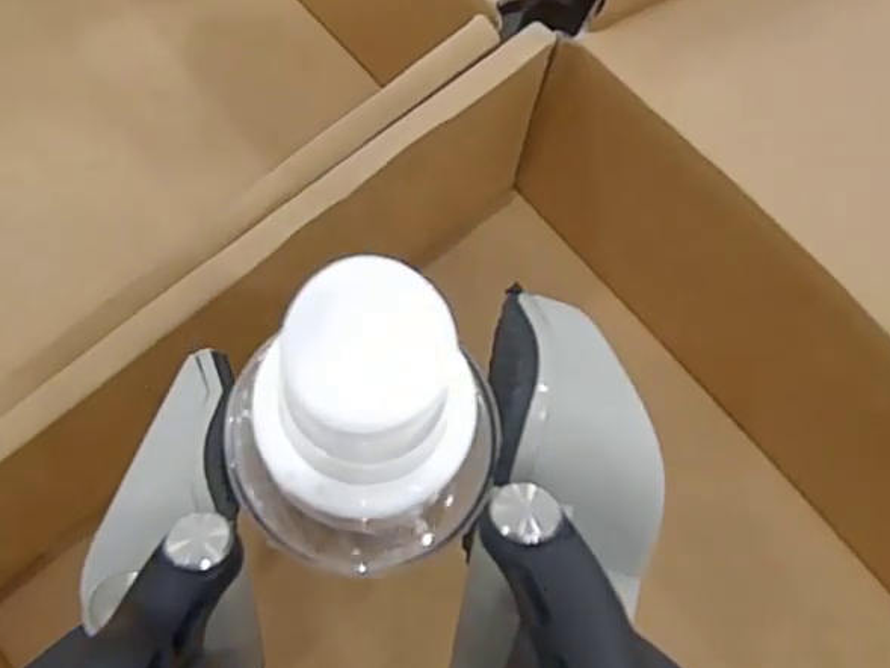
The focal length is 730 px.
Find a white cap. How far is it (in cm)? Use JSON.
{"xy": [367, 399], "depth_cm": 8.4}
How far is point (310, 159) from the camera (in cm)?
15.9
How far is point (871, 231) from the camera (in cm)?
15.6
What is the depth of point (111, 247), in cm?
22.7
